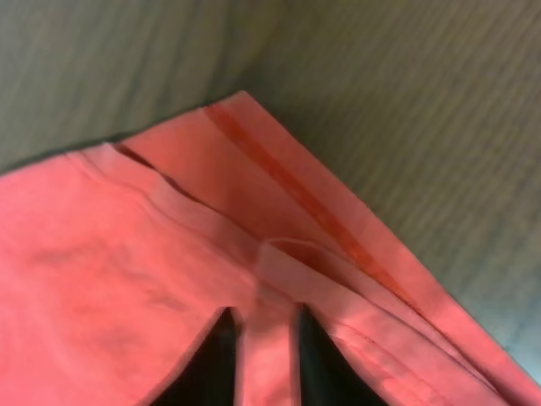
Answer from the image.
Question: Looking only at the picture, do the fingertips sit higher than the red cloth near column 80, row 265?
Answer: no

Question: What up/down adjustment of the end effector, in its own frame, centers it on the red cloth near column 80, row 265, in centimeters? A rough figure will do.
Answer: down 4

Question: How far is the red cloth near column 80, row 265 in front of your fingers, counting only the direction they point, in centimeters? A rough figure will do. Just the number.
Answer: 8

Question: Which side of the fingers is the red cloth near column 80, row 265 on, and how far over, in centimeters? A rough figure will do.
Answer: left 9

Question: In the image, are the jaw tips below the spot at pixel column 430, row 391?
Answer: no

